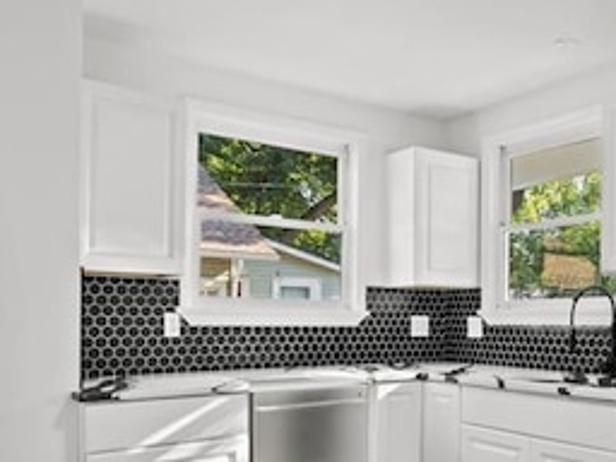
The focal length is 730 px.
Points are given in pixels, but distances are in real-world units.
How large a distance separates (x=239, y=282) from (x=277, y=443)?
1.03 meters

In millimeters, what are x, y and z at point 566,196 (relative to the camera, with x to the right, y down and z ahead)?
(1440, -201, 3950)

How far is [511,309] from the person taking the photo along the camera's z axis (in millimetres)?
4098

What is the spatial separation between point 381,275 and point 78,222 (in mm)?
1898

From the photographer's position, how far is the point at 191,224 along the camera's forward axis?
3956 mm

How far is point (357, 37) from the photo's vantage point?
353 centimetres

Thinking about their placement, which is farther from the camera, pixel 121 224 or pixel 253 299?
pixel 253 299

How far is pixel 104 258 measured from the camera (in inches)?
132

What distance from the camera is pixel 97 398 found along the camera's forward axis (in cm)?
296

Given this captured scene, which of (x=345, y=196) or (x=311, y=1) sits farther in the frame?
(x=345, y=196)

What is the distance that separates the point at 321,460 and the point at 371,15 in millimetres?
2022

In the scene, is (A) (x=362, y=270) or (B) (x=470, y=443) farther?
(A) (x=362, y=270)

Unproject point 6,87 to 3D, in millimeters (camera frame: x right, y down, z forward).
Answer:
(-1055, -494, 3024)

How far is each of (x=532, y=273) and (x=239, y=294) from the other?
165cm

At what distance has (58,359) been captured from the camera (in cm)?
299

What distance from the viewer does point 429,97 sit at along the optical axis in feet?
14.2

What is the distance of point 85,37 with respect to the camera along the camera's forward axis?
3.78m

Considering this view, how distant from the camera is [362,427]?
3.57 meters

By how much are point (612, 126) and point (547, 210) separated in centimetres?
92

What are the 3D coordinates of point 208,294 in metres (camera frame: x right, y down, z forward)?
(-0.49, 0.35, 3.98)

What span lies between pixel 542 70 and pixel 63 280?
97.5 inches
